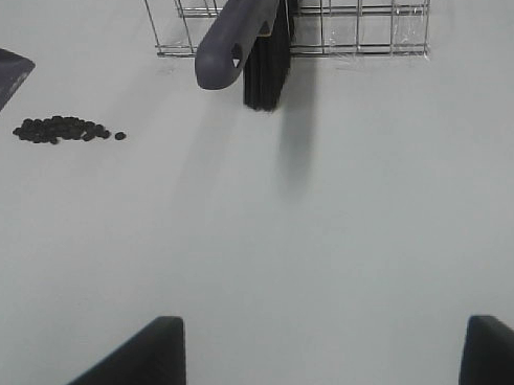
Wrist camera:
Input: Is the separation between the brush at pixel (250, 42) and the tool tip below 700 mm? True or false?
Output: true
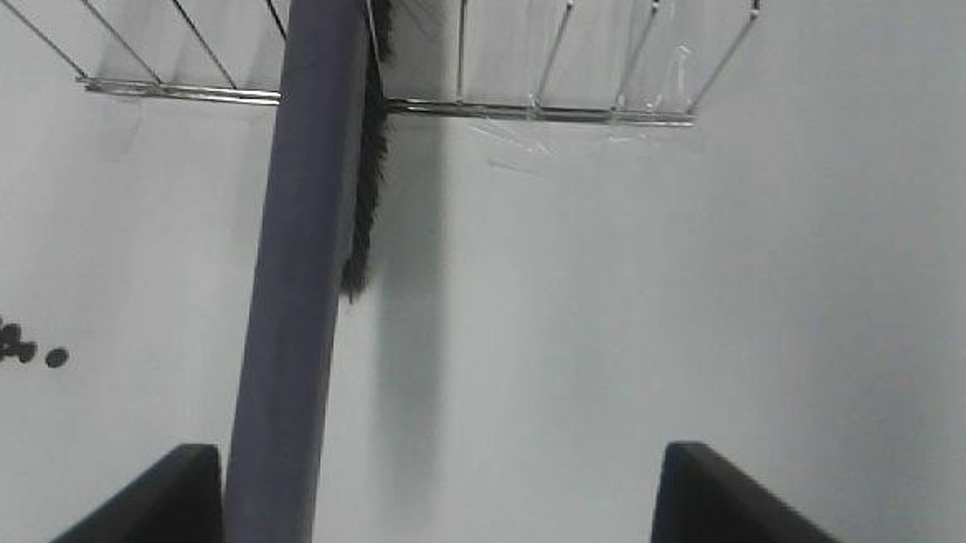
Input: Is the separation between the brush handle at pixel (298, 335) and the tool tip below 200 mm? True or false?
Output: true
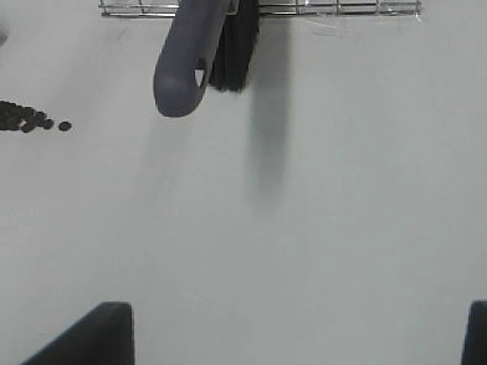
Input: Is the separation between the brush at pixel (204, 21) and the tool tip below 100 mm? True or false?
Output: false
